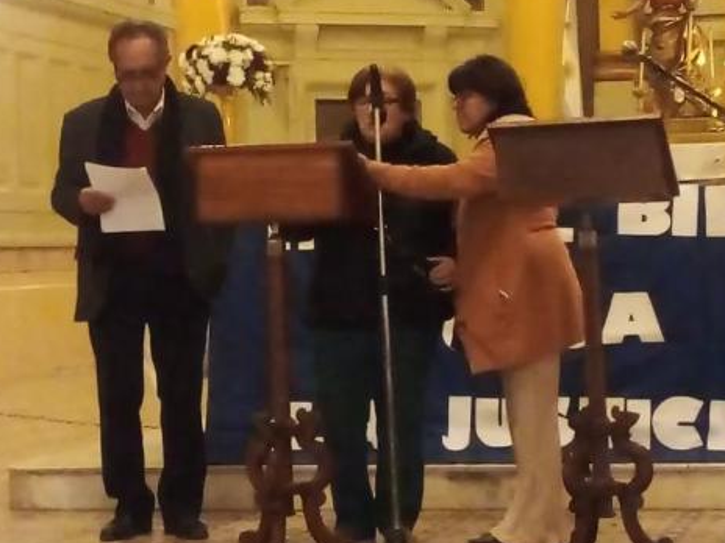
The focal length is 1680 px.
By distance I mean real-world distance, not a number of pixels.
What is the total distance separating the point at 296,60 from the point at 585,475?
1092 centimetres

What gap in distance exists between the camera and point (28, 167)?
40.4 ft

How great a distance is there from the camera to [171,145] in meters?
5.31

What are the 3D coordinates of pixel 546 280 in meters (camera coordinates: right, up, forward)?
(0.53, -0.02, 4.79)

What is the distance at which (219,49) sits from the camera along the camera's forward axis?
30.3 feet

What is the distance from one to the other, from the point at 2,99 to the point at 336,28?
4150mm

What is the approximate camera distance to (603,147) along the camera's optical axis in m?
4.47

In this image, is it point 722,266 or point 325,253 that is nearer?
point 325,253

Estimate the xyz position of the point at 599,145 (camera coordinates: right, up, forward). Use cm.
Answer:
(63, 34, 447)

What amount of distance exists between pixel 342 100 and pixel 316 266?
10.4 meters

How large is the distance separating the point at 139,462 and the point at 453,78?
1650mm

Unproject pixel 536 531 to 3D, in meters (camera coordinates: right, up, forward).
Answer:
(0.51, -0.77, 4.93)

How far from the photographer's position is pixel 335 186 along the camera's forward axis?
180 inches

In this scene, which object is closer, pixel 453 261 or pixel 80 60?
pixel 453 261

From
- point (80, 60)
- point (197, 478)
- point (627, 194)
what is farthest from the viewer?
point (80, 60)

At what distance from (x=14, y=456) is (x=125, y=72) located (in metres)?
2.97

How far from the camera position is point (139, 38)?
202 inches

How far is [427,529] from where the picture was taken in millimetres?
5489

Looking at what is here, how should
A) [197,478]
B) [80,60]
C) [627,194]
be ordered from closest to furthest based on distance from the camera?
1. [627,194]
2. [197,478]
3. [80,60]

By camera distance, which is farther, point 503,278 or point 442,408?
point 442,408

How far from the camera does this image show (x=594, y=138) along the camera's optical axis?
447 cm

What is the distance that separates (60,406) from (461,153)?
617 cm

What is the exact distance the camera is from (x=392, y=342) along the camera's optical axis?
4.96 meters
